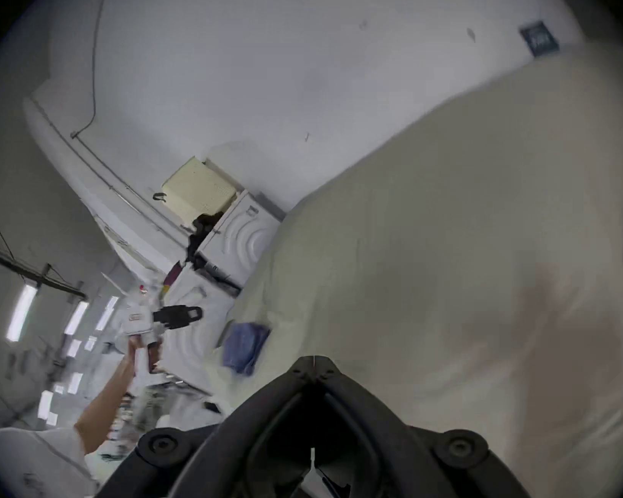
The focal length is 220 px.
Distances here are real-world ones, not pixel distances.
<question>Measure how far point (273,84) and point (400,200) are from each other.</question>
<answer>~93.8 cm.</answer>
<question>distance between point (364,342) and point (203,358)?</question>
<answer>~105.3 cm.</answer>
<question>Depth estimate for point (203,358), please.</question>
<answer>~99.6 cm.</answer>
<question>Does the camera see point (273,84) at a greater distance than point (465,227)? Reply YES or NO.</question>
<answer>YES.</answer>
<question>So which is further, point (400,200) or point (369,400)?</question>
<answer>Point (400,200).</answer>
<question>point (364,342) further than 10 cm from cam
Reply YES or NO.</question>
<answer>YES.</answer>
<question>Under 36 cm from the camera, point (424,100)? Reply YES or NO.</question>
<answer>NO.</answer>
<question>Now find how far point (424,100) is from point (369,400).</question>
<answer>~109.9 cm.</answer>
